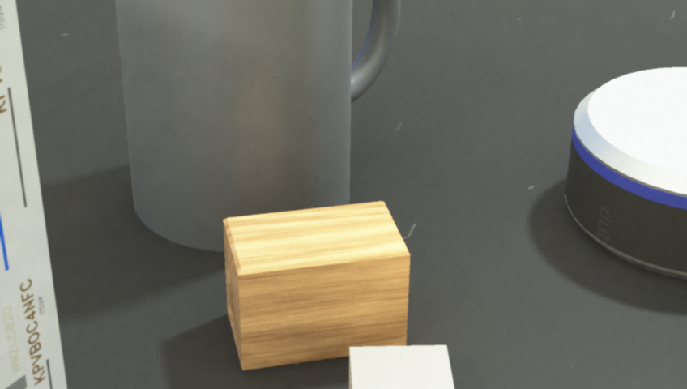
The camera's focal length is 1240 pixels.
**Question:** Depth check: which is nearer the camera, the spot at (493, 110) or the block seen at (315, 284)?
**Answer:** block seen at (315, 284)

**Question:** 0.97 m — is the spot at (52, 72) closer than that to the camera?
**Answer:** yep

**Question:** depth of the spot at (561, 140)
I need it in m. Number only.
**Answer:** 0.448

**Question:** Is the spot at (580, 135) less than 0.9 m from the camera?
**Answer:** yep

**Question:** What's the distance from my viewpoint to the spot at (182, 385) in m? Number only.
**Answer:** 0.328

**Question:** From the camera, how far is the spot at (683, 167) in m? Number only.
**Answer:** 0.360

